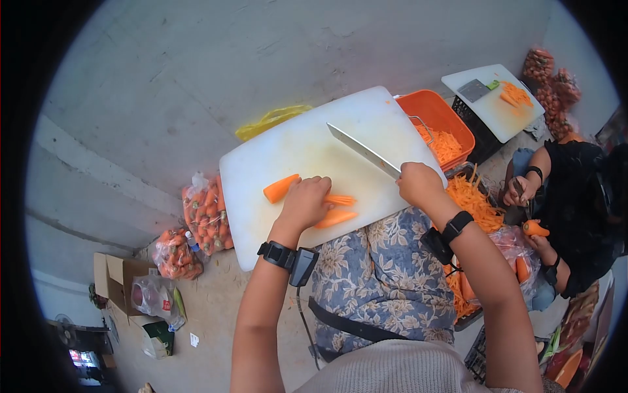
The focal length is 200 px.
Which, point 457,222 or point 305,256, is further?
point 305,256

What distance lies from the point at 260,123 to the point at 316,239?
527mm

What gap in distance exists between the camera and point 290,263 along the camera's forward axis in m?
0.331

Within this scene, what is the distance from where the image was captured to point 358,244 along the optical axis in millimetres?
457

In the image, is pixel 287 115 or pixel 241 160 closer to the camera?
pixel 241 160

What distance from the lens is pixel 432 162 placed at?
433mm

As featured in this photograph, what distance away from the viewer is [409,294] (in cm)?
39.5

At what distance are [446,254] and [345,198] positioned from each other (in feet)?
0.794

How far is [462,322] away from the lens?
0.478 m

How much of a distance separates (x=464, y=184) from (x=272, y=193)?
0.642 m

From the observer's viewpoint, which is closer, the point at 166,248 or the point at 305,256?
the point at 305,256

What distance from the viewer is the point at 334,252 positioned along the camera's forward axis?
443mm

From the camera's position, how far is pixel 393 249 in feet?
1.434

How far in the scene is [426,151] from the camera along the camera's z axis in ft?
1.457

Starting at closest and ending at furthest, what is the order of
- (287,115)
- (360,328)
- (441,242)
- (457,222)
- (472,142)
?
(457,222) → (441,242) → (360,328) → (472,142) → (287,115)

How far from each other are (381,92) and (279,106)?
407 millimetres

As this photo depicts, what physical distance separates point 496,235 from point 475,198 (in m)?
0.153

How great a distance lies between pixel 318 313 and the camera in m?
0.432

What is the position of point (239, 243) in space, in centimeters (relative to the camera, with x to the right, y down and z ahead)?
(-23.9, 9.3, 47.9)

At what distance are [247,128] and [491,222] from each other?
970mm

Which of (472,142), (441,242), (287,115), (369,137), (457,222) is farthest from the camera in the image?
(287,115)

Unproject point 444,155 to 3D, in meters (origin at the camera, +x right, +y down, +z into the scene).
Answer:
(0.428, -0.199, 0.662)

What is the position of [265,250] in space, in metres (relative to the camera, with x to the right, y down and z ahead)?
(-0.114, 0.072, 0.326)
